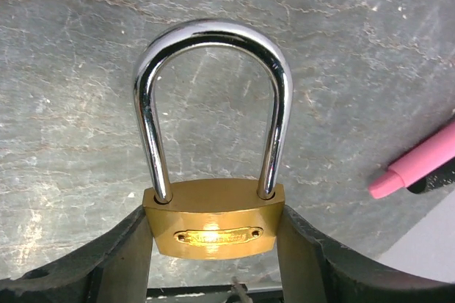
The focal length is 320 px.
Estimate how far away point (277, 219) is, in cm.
13.6
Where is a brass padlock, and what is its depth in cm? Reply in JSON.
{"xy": [213, 223], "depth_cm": 12.8}
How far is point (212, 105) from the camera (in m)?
0.224
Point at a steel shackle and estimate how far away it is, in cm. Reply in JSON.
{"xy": [198, 33], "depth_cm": 8.6}
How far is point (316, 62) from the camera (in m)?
0.239
